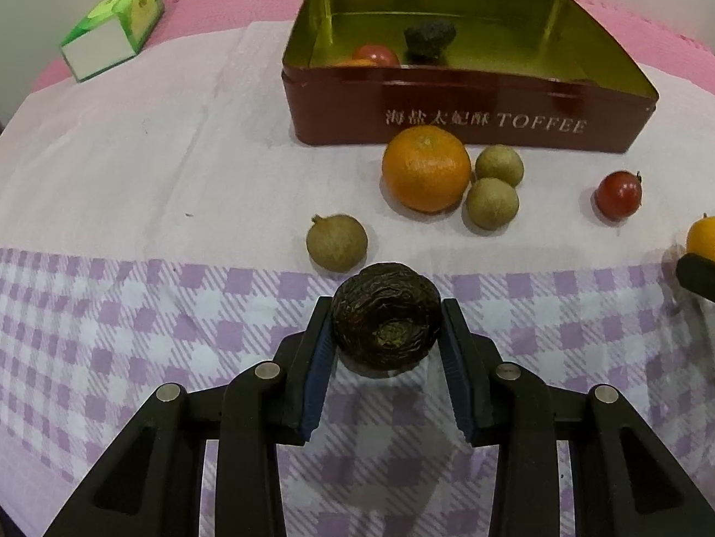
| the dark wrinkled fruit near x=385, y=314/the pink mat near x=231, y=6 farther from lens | The pink mat. |
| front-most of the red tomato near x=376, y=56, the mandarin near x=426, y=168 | The mandarin. |
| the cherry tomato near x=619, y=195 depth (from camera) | 15 centimetres. |
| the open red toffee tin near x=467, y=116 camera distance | 17 centimetres. |
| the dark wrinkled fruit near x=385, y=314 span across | 4 centimetres. |
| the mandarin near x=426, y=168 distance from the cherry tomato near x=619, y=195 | 11 centimetres. |
